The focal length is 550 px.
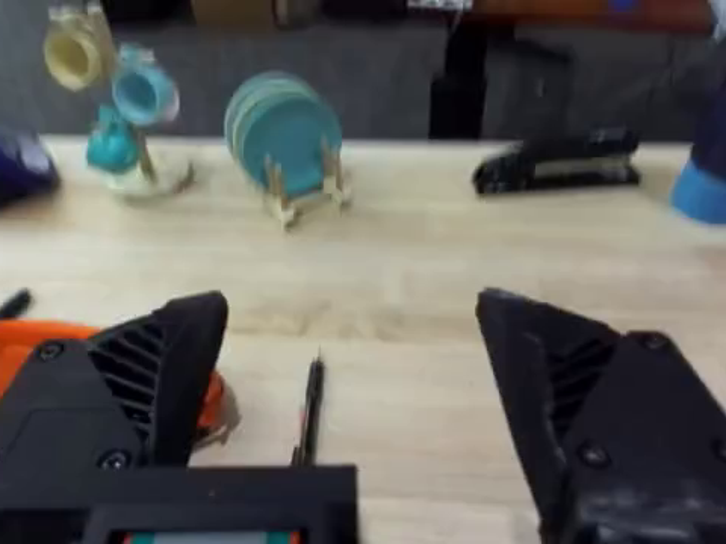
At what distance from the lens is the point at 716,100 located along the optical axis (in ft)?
1.735

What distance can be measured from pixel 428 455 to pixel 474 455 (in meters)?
0.034

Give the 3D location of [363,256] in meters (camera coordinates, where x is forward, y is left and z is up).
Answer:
(0.564, 0.000, 0.016)

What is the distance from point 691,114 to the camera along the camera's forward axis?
230.4 cm

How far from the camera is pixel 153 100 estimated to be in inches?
22.16

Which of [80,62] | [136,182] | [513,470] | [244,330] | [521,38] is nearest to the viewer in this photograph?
[513,470]

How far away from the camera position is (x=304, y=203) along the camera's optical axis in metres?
0.610

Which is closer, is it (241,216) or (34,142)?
(241,216)

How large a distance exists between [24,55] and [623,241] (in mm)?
3443

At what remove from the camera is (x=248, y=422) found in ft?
1.442

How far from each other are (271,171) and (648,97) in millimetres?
2339

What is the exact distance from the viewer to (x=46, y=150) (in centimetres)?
68.2

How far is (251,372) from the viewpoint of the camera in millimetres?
472

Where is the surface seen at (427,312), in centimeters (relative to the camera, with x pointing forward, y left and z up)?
(51.2, -5.9, -3.7)

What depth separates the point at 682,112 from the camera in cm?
231.6

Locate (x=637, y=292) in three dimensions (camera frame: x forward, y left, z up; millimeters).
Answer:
(523, -255, -19)

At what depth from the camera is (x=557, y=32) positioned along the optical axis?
2864mm

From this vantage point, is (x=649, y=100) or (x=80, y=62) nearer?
(x=80, y=62)

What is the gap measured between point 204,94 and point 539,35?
5.649ft

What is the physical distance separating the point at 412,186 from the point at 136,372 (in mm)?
526

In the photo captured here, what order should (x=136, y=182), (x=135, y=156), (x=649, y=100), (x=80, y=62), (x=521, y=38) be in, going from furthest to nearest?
(x=521, y=38) → (x=649, y=100) → (x=136, y=182) → (x=135, y=156) → (x=80, y=62)

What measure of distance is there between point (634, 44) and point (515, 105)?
0.867 metres

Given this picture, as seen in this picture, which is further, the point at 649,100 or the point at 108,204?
the point at 649,100
